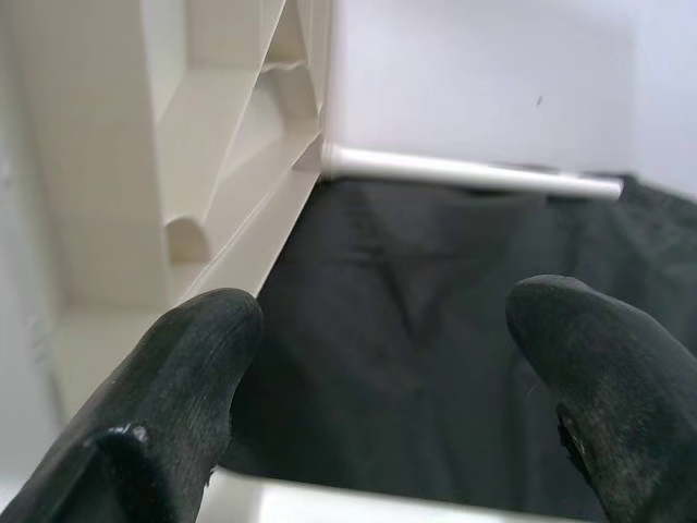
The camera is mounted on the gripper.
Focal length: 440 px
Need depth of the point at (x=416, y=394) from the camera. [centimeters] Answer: 19.7 centimeters.
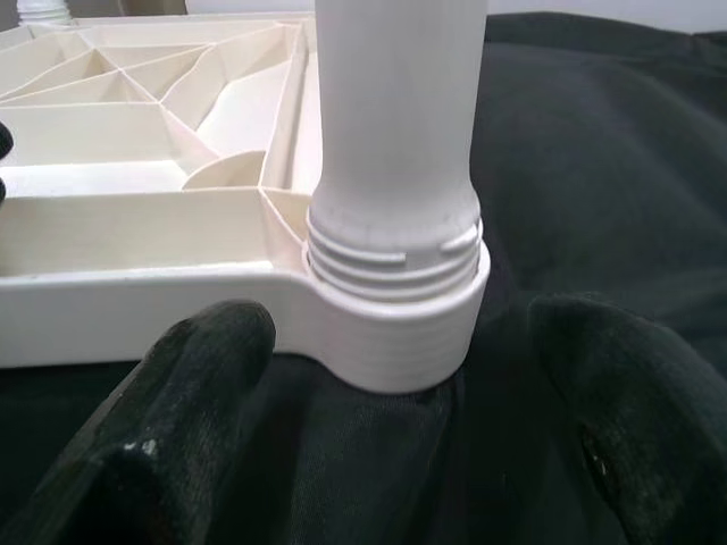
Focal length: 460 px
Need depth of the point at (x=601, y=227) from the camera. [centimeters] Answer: 19.1 centimeters.
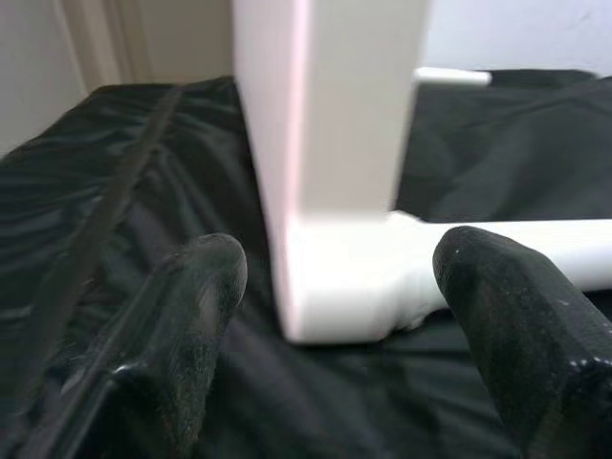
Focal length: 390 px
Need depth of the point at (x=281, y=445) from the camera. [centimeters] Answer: 10.8 centimeters.
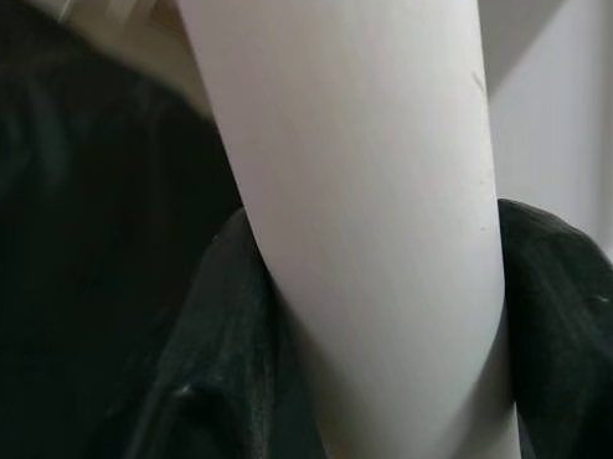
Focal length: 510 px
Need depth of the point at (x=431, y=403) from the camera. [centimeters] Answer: 6.9 centimeters.
